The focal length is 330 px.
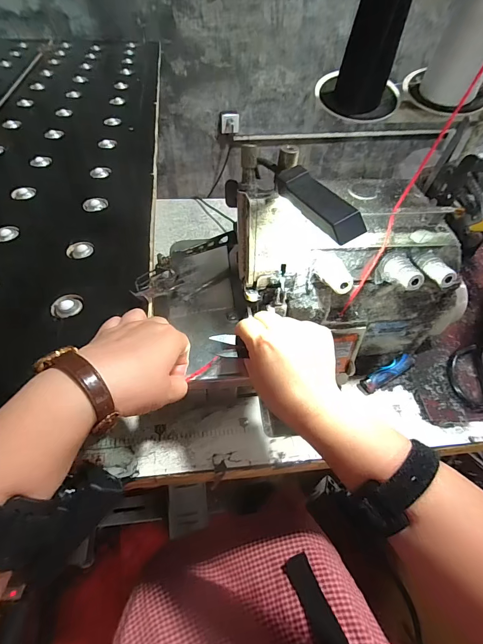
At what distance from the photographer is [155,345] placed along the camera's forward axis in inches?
9.51

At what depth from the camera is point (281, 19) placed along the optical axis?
1.428 m

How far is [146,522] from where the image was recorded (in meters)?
0.961

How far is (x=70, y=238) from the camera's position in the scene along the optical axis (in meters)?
0.442

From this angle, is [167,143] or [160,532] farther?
[167,143]

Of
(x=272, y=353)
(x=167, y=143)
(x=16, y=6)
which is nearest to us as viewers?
(x=272, y=353)

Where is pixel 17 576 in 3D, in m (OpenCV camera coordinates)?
(-0.521, 0.592, 0.777)

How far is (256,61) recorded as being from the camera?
60.17 inches

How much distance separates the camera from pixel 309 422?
26.8 centimetres

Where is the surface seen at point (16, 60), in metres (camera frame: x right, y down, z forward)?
(-0.615, -0.712, 0.910)

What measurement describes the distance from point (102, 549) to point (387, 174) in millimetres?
2378

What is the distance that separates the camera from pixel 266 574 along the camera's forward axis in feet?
1.649

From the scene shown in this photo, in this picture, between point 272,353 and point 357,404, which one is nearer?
point 272,353

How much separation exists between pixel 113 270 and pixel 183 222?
0.923 feet

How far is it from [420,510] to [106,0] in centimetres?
182.3

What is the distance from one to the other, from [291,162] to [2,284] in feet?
1.145

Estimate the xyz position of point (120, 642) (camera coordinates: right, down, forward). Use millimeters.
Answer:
(-164, 437, 454)

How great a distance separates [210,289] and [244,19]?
1583 mm

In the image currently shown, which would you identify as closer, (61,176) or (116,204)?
(116,204)

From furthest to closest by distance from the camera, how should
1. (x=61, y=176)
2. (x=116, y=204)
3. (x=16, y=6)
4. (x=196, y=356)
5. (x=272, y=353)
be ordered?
(x=16, y=6), (x=61, y=176), (x=116, y=204), (x=196, y=356), (x=272, y=353)

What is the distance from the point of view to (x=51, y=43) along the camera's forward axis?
1.016m

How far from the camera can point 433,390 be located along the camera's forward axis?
1.455ft

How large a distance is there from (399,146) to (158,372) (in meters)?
2.315
